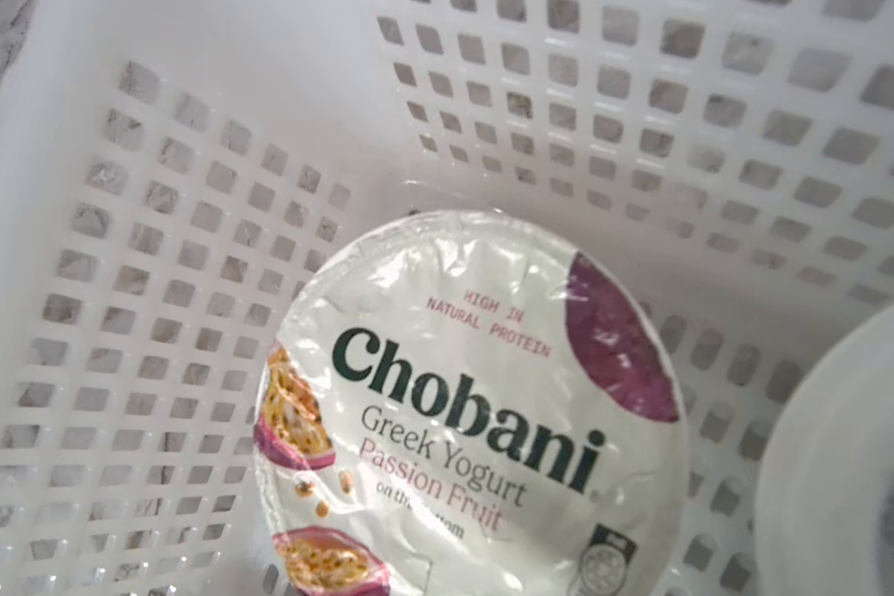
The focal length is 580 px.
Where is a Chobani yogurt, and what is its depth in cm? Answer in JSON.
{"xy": [474, 443], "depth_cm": 11.5}
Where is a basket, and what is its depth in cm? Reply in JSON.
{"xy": [817, 77], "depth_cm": 9.1}
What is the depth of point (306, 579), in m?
0.13
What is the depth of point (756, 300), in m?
0.14
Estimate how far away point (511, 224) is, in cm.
11.4
